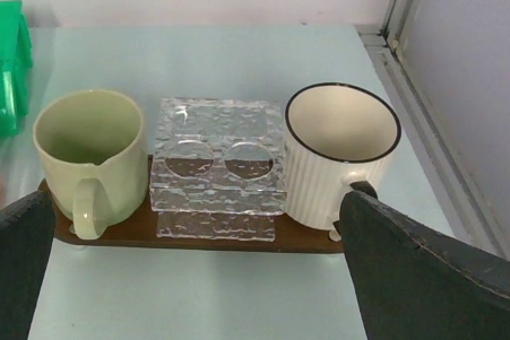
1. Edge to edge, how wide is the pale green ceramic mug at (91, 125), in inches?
3.2
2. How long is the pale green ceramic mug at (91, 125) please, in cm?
11.3
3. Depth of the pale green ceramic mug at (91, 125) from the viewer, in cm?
42.5
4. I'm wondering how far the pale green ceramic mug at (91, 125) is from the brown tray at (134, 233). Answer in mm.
100
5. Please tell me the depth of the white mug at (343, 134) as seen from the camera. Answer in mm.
422
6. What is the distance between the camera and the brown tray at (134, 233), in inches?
16.3
